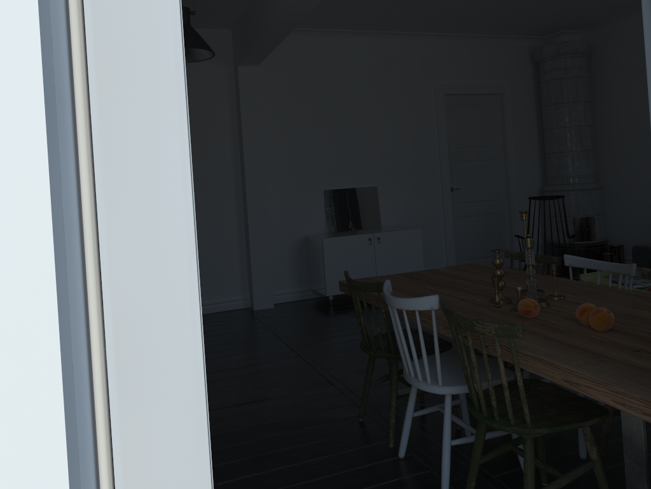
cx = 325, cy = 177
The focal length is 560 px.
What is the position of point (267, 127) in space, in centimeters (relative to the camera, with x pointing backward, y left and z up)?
(-637, 65, 57)

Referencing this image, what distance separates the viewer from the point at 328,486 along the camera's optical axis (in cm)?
246

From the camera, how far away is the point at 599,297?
259 centimetres

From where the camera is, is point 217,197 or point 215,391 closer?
point 215,391

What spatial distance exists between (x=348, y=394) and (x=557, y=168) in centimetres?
497

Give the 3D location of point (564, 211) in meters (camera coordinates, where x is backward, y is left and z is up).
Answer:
(-6.18, -2.64, -0.37)

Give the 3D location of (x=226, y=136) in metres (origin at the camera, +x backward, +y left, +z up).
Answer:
(-6.20, 1.09, 0.45)

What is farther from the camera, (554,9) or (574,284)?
(554,9)

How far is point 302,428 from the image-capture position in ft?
10.0

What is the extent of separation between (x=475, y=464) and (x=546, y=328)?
600 mm

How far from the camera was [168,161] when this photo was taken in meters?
0.29

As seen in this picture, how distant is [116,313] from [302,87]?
6.35m

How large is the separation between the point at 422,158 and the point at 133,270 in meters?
6.91

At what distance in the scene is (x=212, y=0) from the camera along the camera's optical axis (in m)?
5.26

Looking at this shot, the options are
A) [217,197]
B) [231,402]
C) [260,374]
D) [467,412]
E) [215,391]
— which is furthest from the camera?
[217,197]

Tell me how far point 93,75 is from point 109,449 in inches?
8.0

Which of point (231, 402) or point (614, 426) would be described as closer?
point (614, 426)

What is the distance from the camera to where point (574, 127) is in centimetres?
715

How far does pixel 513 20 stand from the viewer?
666 cm

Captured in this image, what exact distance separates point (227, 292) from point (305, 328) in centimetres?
133

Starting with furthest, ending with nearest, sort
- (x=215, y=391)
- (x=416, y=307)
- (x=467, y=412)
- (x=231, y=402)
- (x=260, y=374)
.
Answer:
(x=260, y=374) → (x=215, y=391) → (x=231, y=402) → (x=467, y=412) → (x=416, y=307)

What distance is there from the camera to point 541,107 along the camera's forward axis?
7741mm

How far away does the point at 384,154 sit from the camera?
6.87 metres
